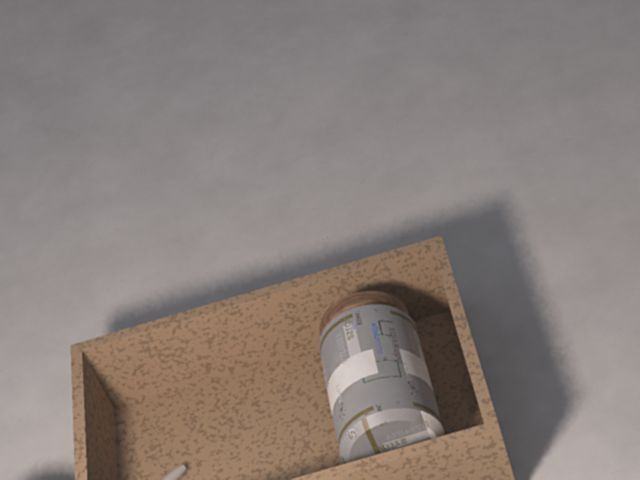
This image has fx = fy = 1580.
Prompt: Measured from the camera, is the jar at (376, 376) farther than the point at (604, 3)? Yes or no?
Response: no

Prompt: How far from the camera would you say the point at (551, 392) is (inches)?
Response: 46.1

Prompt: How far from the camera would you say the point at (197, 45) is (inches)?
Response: 63.4

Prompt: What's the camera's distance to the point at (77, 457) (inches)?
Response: 45.1

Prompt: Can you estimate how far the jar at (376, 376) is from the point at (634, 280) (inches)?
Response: 9.4

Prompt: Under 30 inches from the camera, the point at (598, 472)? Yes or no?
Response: no

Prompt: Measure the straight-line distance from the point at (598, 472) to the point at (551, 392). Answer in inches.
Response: 3.3

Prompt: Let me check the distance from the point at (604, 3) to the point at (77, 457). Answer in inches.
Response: 26.6

